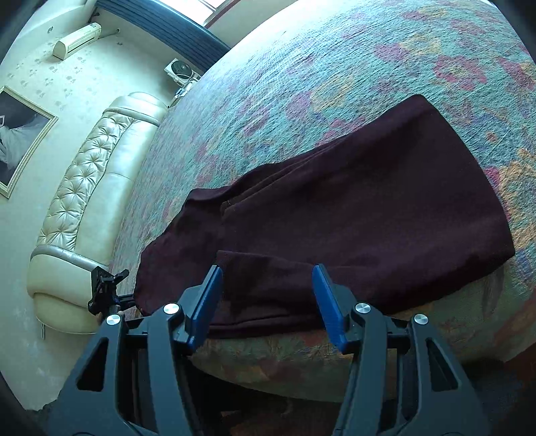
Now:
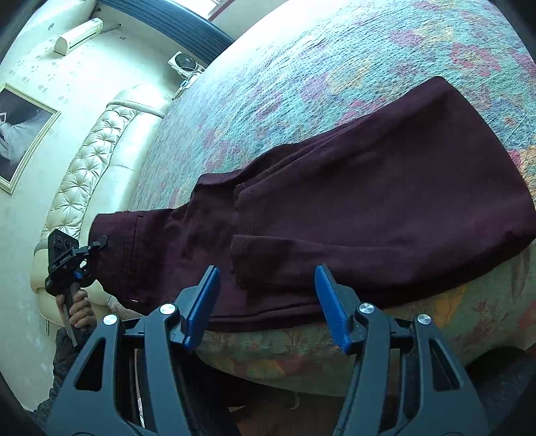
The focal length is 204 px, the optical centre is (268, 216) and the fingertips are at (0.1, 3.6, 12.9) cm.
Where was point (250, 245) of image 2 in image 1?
[231, 261]
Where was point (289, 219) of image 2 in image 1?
[268, 237]
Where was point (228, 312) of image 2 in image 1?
[215, 320]
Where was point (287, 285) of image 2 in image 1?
[263, 298]
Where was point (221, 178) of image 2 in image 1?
[210, 194]
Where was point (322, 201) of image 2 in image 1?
[297, 221]
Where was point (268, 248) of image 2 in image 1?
[248, 264]
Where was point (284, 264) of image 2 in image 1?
[261, 279]
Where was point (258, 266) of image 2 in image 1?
[238, 280]
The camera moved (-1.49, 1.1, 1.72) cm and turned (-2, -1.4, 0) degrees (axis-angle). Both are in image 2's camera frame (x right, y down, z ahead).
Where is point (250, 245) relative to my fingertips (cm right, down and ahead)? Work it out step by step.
Same point in image 1: (231, 261)
Lens distortion: small
With the camera's turn undone = (231, 261) rotated by (2, 1.4, 0) degrees = (236, 253)
Shift in x = 236 - 250 = -14 px
Pixels from centre = 236 - 268 = -32 px
Depth = (focal length * move right - pixels from centre * move ahead) / shift = (204 * (-1.49) - (-32) * 1.72) / (-14) = (-303.96 - (-55.04)) / (-14) = -248.92 / (-14) = 17.8 cm
Right of the camera = (x - centre x) * depth / focal length = (250 - 268) * 17.8 / 204 = -1.6 cm
Down from the camera = (y - centre y) * depth / focal length = (245 - 216) * 17.8 / 204 = 2.5 cm
From the fingertips = (right, down, depth) - fingertips = (-1.6, 2.5, 17.8) - (0.1, 3.6, 12.9) = (-1.7, -1.1, 4.9) cm
If I closed now, would that point be between the fingertips? no
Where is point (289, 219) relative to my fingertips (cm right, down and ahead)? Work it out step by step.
Same point in image 1: (268, 237)
Lens distortion: small
With the camera's turn undone = (268, 237) rotated by (2, 1.4, 0) degrees = (273, 230)
Shift in x = 273 - 289 = -16 px
Pixels from centre = 273 - 268 = 5 px
Depth = (focal length * move right - pixels from centre * move ahead) / shift = (204 * (-1.49) - 5 * 1.72) / (-16) = (-303.96 - 8.6) / (-16) = -312.56 / (-16) = 19.5 cm
Right of the camera = (x - centre x) * depth / focal length = (289 - 268) * 19.5 / 204 = 2.0 cm
Down from the camera = (y - centre y) * depth / focal length = (219 - 216) * 19.5 / 204 = 0.3 cm
From the fingertips = (right, down, depth) - fingertips = (2.0, 0.3, 19.5) - (0.1, 3.6, 12.9) = (1.9, -3.3, 6.6) cm
If I closed now, would that point be between the fingertips? no
